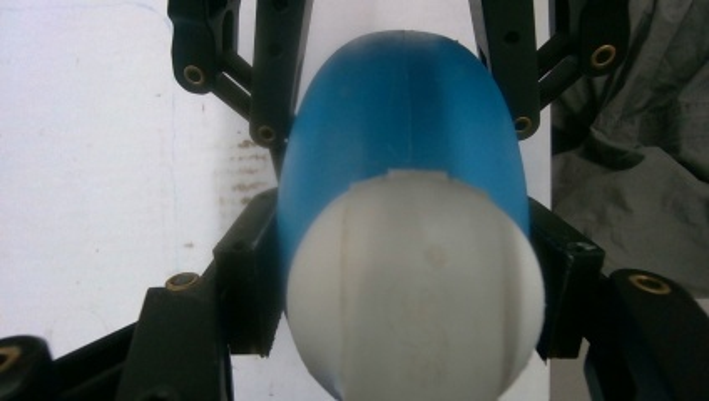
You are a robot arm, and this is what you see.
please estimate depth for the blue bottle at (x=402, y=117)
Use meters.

Approx. 0.055 meters.

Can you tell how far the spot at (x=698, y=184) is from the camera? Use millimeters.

Approx. 338 millimeters.

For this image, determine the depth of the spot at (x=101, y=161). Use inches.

Approx. 11.7 inches.

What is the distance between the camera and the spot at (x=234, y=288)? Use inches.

Approx. 2.8 inches.

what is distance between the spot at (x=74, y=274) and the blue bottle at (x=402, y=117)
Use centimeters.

Approx. 35.1 centimeters.

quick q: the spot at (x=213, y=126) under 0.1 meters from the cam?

No.

